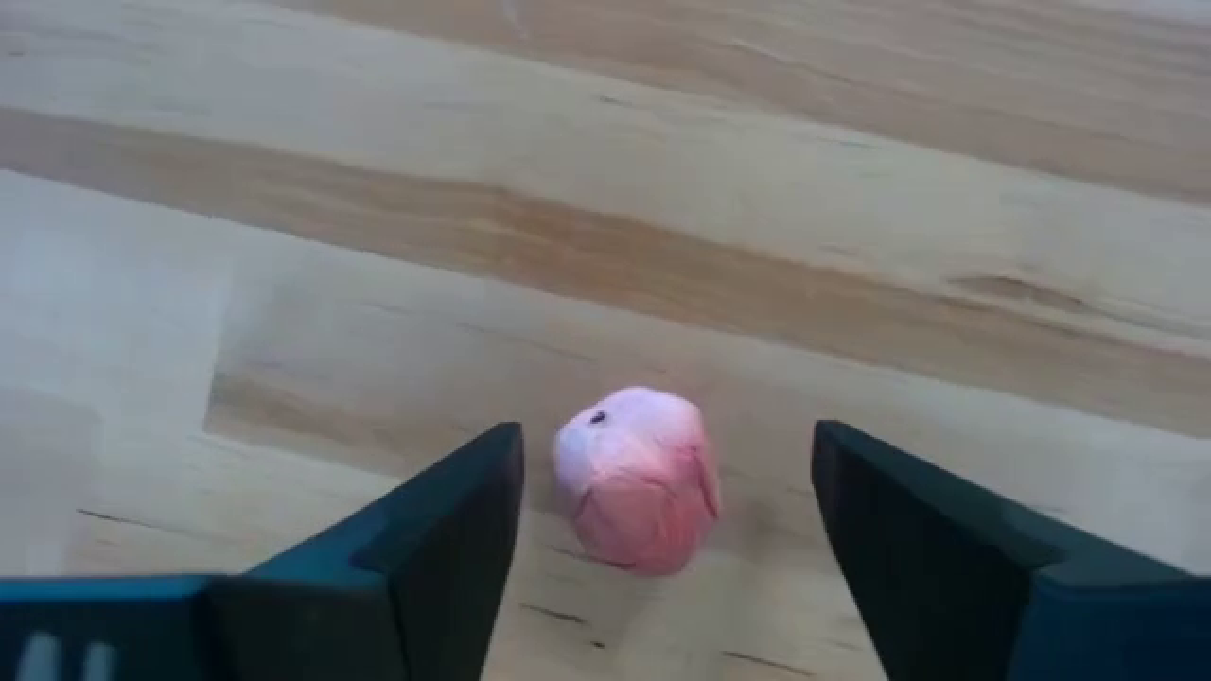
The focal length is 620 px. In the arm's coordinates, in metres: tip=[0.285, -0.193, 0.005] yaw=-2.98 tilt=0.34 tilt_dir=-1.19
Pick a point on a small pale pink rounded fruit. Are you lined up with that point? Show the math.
Small pale pink rounded fruit: at (636, 479)
Where the gripper would land: (676, 446)
Error right in the image ≈ -0.007 m
Error up in the image ≈ -0.004 m
Image right, in the arm's axes = (cos(yaw), sin(yaw)) = (cos(-2.98), sin(-2.98)) = (-0.987, -0.161)
Image up, in the arm's axes = (-sin(yaw), cos(yaw)) = (0.161, -0.987)
Move = error right × image right + error up × image up = -0.007 × (-0.987, -0.161) + (-0.004) × (0.161, -0.987) = (0.006, 0.005) m
Goal = tip + move = (0.285, -0.193) + (0.006, 0.005) = (0.291, -0.188) m
Distance to move = √(0.006² + 0.005²) = 0.008 m
Lined up (within 0.02 m)? 0.008 < 0.02, so yes
